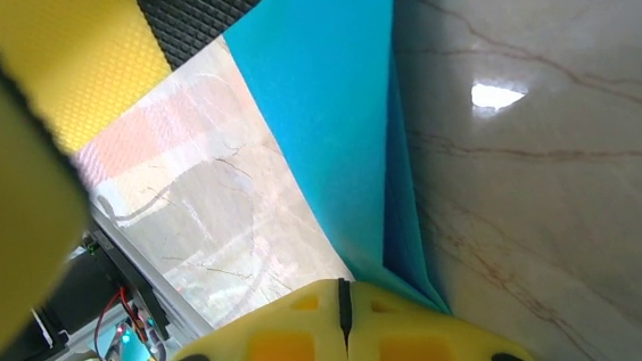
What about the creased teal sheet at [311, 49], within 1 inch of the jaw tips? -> No.
